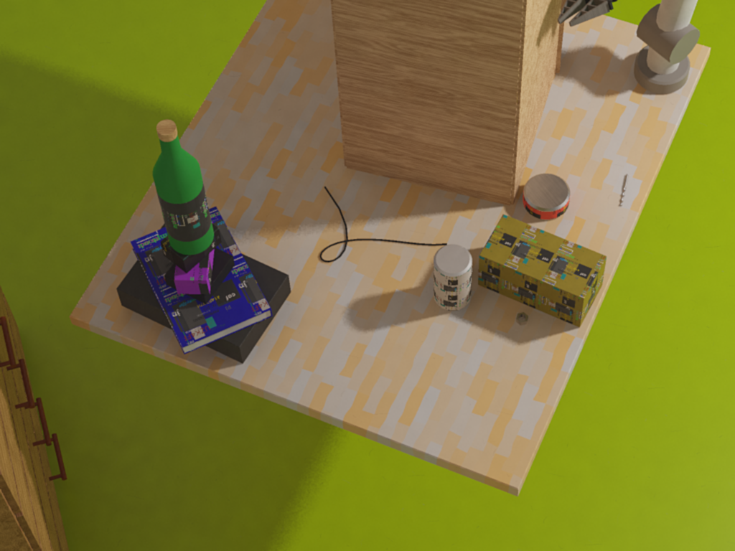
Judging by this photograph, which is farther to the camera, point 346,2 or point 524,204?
point 524,204

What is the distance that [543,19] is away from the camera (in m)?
2.822

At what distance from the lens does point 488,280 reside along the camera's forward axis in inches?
114.85

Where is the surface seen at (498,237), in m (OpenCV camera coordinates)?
(0.228, -0.066, 2.881)

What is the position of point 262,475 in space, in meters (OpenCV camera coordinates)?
(-0.220, 0.418, 3.461)

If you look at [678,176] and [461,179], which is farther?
[678,176]

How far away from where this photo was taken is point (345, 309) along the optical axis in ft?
9.610

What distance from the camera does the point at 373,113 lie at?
115.14 inches

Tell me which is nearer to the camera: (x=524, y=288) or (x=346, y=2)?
(x=346, y=2)

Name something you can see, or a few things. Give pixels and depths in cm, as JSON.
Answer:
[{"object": "bottle", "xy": [181, 194], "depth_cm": 261.3}]

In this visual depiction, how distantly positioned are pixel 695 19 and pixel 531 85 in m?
1.347

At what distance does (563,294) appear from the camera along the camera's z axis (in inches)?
111.45

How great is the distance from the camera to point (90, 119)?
3979 mm

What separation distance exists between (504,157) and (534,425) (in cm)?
47.9

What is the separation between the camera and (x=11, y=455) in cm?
281.1

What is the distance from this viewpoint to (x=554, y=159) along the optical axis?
3.086 metres

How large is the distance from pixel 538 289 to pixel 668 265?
0.923 meters

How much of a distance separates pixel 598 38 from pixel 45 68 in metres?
1.498
